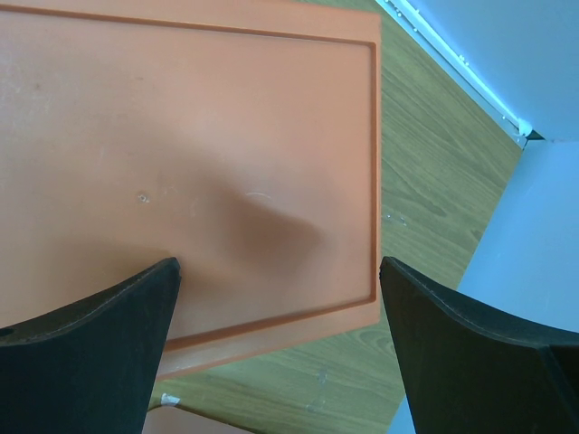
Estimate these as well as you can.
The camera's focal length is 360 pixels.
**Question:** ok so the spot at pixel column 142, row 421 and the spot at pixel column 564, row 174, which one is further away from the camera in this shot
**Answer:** The spot at pixel column 564, row 174

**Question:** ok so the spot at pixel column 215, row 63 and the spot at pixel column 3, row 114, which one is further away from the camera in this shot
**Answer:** The spot at pixel column 215, row 63

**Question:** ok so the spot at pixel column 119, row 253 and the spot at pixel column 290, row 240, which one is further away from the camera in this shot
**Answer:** The spot at pixel column 290, row 240

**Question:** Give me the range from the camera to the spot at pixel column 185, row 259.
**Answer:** 6.1 in

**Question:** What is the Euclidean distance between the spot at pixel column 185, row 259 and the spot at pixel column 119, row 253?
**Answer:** 1.0 in

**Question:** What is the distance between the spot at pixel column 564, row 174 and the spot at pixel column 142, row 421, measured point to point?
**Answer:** 20.4 in

